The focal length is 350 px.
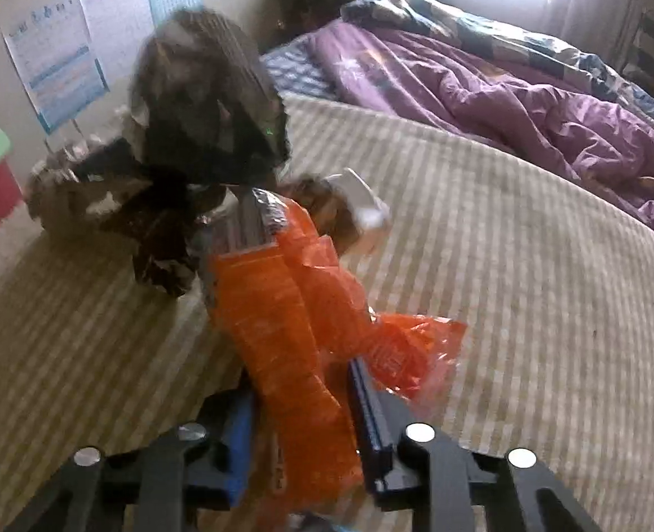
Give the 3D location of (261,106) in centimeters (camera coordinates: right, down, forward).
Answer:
(-1.8, -4.7, 9.2)

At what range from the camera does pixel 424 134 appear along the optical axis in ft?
0.808

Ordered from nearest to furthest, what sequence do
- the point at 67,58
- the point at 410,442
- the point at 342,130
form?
the point at 410,442 < the point at 342,130 < the point at 67,58

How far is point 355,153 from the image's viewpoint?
22.7 centimetres

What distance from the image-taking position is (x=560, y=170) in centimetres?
68.0

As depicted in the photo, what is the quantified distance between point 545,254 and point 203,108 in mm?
197

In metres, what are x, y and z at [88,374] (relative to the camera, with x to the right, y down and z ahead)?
(-0.113, 0.050, 0.130)

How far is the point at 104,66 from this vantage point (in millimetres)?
1196

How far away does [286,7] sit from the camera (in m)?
2.141

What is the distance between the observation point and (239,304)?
0.098 metres

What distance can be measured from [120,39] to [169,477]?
6.163 ft

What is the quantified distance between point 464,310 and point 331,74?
1.080 metres

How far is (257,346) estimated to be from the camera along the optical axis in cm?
9.8

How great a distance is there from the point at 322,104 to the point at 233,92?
0.199 m

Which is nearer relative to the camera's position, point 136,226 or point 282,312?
point 282,312

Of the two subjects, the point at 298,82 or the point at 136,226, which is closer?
the point at 136,226

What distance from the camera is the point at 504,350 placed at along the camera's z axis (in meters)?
0.146

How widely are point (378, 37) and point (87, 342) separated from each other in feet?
4.841

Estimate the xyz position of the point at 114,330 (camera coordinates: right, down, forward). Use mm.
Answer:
(-104, 31, 145)

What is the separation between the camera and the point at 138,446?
0.375 feet

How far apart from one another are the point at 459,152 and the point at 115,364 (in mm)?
257

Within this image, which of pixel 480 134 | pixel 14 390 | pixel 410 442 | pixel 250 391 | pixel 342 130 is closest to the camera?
pixel 410 442

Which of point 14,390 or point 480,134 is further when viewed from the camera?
point 480,134
